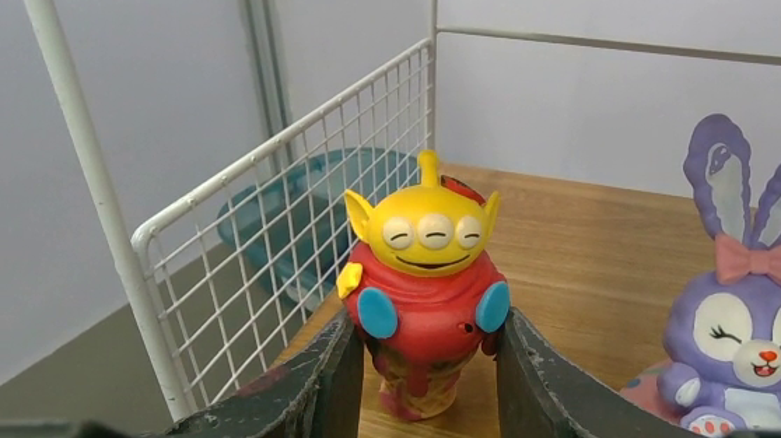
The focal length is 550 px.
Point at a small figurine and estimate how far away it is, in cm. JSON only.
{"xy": [424, 294], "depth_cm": 12.3}
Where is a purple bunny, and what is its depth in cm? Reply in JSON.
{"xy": [748, 343], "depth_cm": 12.6}
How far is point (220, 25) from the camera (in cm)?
64.6
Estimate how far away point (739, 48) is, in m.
0.49
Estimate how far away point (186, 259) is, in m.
0.66
